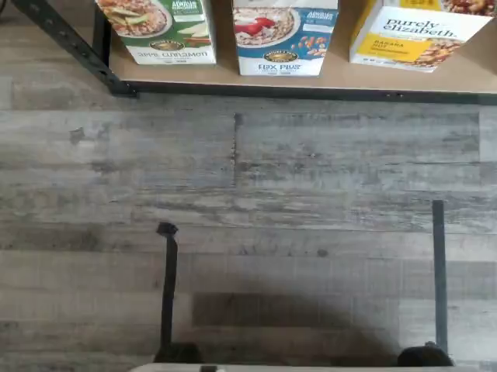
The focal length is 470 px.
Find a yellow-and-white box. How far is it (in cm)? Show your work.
Position in the image: (413, 35)
Endpoints: (352, 36), (472, 36)
Size in pixels = 472 - 352 = 120 px
Real size ≈ 16.7 cm
Depth = focal length · real size / size in pixels = 470 · 16.7 / 120 = 65.4 cm
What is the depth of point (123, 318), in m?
0.815
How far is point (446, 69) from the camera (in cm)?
74.5
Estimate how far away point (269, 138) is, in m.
0.822
